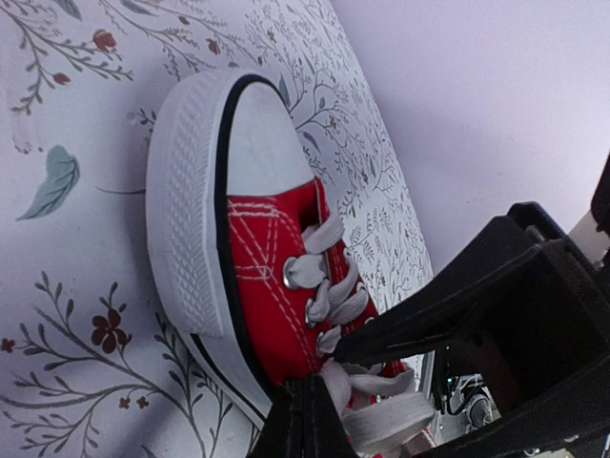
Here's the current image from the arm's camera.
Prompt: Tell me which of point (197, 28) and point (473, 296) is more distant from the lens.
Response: Point (197, 28).

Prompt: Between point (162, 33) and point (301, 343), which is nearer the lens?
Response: Point (301, 343).

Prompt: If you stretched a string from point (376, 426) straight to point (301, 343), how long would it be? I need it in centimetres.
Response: 3.3 cm.

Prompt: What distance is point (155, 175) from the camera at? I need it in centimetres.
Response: 8.3 cm.

